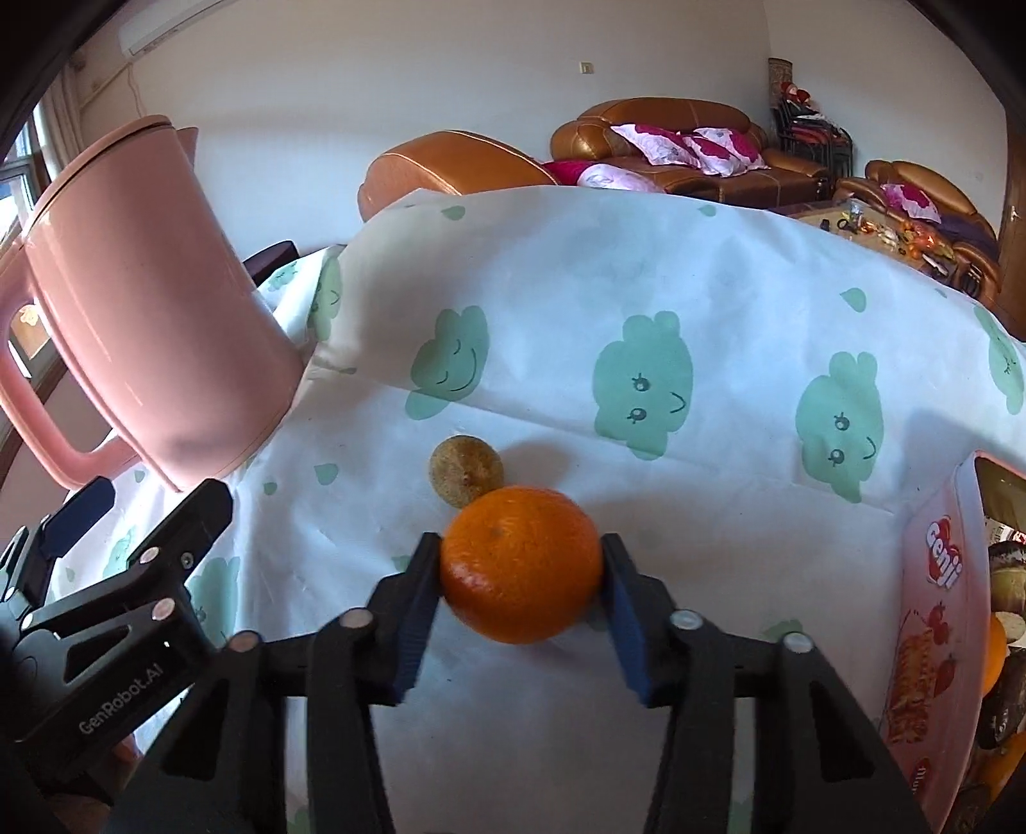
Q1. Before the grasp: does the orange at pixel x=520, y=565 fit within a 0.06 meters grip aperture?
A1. Yes.

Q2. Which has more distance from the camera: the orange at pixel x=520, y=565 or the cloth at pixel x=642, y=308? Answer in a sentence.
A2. When the cloth at pixel x=642, y=308 and the orange at pixel x=520, y=565 are compared by camera distance, the farther is the cloth.

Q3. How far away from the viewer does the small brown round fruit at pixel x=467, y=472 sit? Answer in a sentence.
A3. The distance between the lens and the small brown round fruit at pixel x=467, y=472 is 13.1 centimeters.

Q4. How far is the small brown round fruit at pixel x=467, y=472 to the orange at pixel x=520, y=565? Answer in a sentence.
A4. Taking depth into account, the small brown round fruit at pixel x=467, y=472 and the orange at pixel x=520, y=565 are 4.6 centimeters apart.

